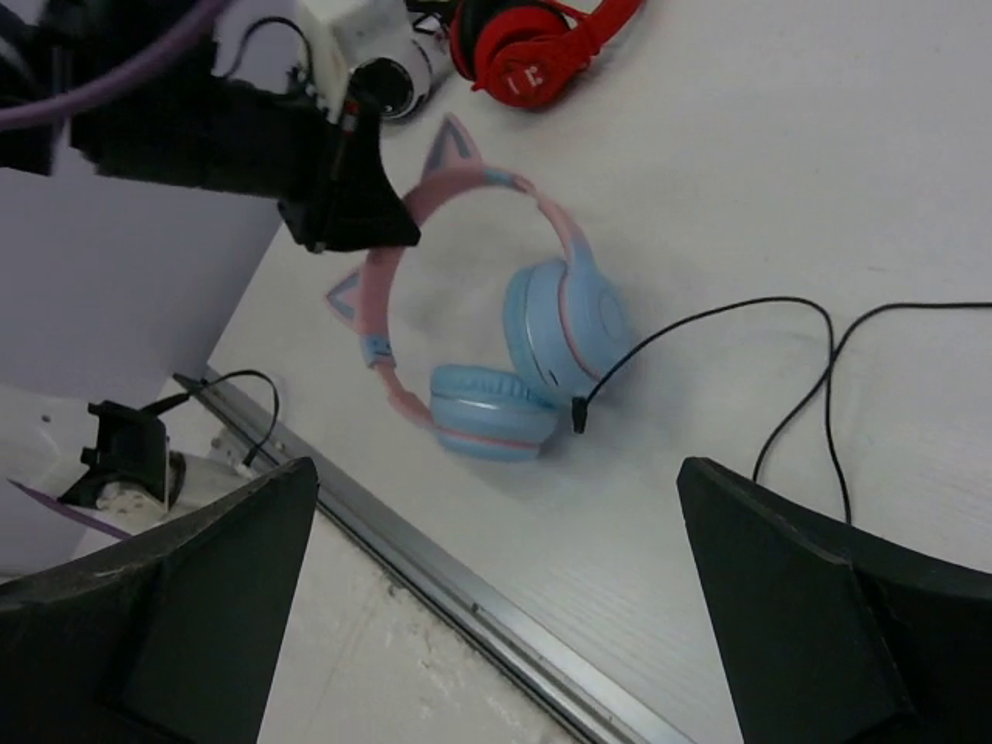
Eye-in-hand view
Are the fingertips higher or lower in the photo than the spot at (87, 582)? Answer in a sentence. In the photo, the fingertips appear higher than the spot at (87, 582).
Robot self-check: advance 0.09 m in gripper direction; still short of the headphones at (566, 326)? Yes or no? yes
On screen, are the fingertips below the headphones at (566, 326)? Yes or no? Yes.
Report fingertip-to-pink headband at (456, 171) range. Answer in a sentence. From the end effector fingertips to the pink headband at (456, 171) it is 0.326 m.
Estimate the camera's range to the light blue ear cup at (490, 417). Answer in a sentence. The image puts the light blue ear cup at (490, 417) at a depth of 0.352 m.
